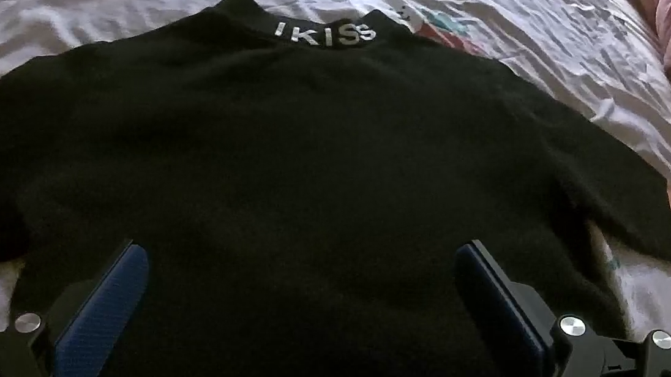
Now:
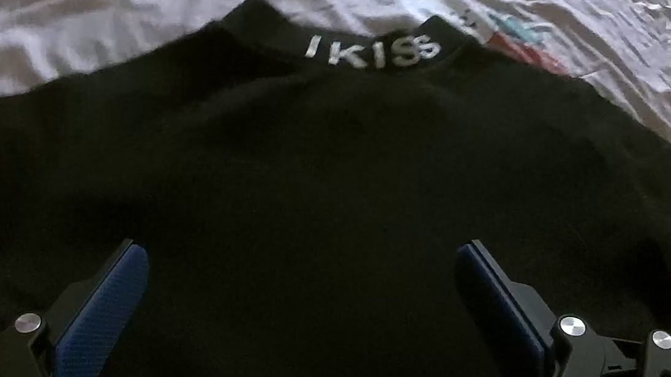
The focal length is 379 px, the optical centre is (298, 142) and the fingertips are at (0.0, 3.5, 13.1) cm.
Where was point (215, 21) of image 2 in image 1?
[208, 8]
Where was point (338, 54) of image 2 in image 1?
[298, 35]
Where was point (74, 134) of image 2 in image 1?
[100, 84]
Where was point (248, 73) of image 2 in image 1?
[233, 46]
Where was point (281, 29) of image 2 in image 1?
[258, 16]
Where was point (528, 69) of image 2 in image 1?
[451, 51]
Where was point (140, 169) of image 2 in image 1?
[152, 108]
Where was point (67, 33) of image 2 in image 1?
[85, 13]
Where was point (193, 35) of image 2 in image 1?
[190, 17]
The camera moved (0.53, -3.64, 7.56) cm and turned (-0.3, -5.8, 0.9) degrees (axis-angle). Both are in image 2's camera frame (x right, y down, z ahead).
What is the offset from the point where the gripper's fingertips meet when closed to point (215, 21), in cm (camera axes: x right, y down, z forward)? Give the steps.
Same point in image 1: (208, 8)
Lens distortion: too large to triangulate
Estimated depth ~ 21.5 cm
Right of the camera ~ -5.0 cm
Down from the camera ~ -7.3 cm
From the fingertips = (right, down, depth) - fingertips = (-5.0, -7.3, 21.5) - (0.0, 3.5, 13.1) = (-5.0, -10.8, 8.4) cm
Would closing now pinch that exact spot? no
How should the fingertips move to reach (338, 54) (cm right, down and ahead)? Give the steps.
Same point in image 1: (298, 35)
Lens distortion: too large to triangulate
Estimated depth ~ 21.9 cm
Right of the camera = (x - centre x) * depth / focal length = (338 - 298) * 21.9 / 379 = 2.3 cm
Down from the camera = (y - centre y) * depth / focal length = (54 - 142) * 21.9 / 379 = -5.1 cm
From the fingertips = (right, down, depth) - fingertips = (2.3, -5.1, 21.9) - (0.0, 3.5, 13.1) = (2.3, -8.6, 8.8) cm
Would closing now pinch that exact spot? no
